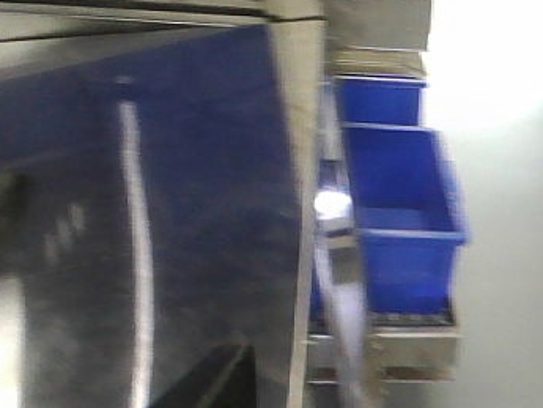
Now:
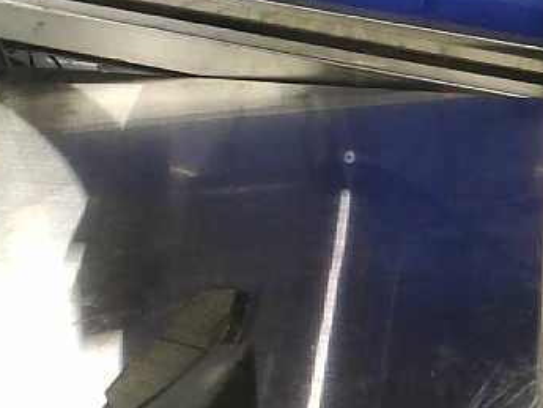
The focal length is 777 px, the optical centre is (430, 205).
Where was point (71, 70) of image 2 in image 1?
out of view
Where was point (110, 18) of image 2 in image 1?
out of view
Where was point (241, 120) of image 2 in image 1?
out of view
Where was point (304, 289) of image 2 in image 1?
[71, 165]
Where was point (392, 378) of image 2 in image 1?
[148, 200]
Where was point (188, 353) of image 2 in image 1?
out of view
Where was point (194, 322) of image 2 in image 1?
out of view
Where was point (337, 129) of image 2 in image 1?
[86, 66]
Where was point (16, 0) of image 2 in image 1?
out of view
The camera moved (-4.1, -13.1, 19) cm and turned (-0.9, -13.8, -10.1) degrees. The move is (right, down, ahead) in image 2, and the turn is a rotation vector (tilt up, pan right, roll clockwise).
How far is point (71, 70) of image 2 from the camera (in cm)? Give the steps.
Same point in image 1: out of view, so can't triangulate
Depth by eye ≈ 76.8 cm
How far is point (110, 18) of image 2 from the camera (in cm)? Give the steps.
Same point in image 1: out of view, so can't triangulate
Depth by eye ≈ 74.1 cm
